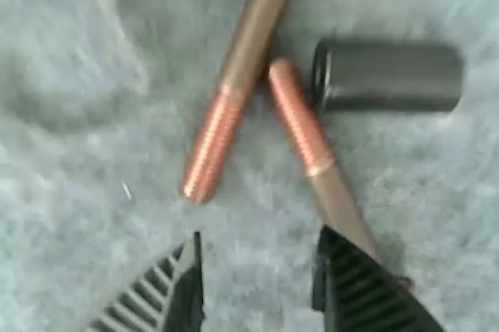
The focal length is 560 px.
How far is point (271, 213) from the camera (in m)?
0.15
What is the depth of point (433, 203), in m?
0.15
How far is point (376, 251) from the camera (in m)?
0.15
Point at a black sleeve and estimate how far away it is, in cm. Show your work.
Location: (388, 75)
Edges: (310, 74), (463, 74)
Apparent size = 463 - 310 = 153 px
Physical size ≈ 3.7 cm
Distance = focal length * physical size / apparent size = 560 * 3.7 / 153 = 13.5 cm
